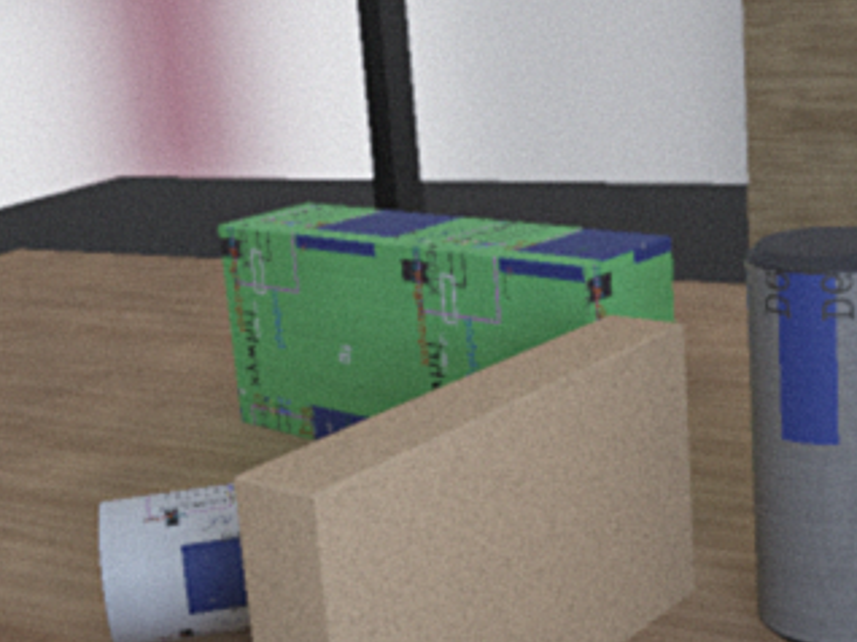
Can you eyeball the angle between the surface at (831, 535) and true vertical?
Around 0°
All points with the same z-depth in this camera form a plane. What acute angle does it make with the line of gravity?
Around 15°
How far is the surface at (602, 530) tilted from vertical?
Around 0°
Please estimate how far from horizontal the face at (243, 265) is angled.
Around 90°
